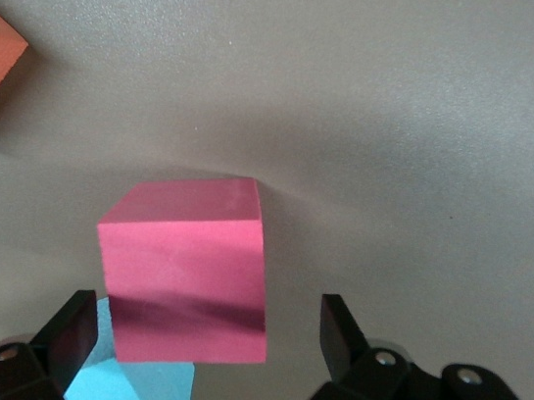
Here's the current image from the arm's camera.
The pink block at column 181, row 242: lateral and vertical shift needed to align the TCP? Just 8mm left and 38mm up.
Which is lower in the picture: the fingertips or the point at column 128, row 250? The fingertips are lower in the picture.
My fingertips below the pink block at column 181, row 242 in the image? Yes.
